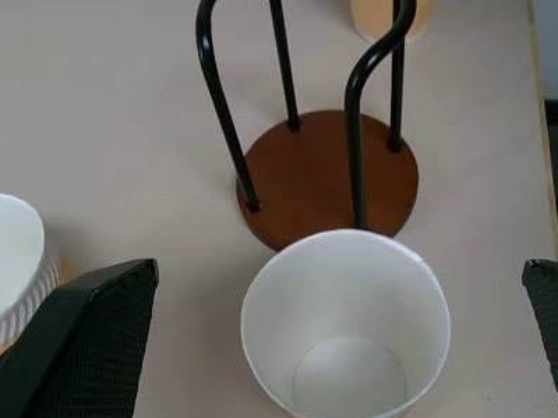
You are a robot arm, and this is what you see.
| 3D distance between point (73, 74) and point (304, 372) | 29 cm |
| 3D distance between point (214, 222) and point (324, 133) | 9 cm |
| 3D distance between point (355, 261) and point (481, 396) | 10 cm |
| point (324, 133) depth estimate | 34 cm |
| point (214, 222) vs point (355, 261) depth delta | 11 cm |
